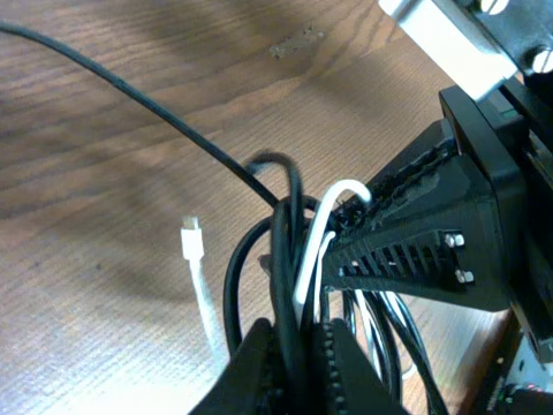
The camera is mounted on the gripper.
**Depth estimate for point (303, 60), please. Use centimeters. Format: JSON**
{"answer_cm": 38.3}

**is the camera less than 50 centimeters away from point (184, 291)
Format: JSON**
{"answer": true}

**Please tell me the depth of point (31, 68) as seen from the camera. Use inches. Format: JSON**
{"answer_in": 9.9}

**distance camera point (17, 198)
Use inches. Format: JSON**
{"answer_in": 9.2}

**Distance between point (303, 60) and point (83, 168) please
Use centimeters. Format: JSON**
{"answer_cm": 23.7}

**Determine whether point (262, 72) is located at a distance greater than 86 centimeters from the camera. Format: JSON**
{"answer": false}

